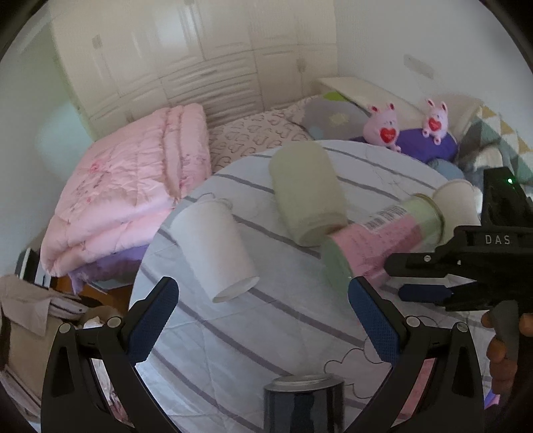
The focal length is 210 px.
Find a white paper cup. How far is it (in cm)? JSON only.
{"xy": [216, 249], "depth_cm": 17.7}
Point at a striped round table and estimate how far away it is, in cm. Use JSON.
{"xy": [267, 332], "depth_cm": 17.7}
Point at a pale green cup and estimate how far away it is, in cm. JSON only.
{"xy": [306, 193], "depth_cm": 19.5}
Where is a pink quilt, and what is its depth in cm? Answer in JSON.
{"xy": [123, 187], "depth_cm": 64.2}
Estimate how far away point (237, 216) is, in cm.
26.3
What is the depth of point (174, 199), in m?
0.629
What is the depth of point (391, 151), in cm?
30.2
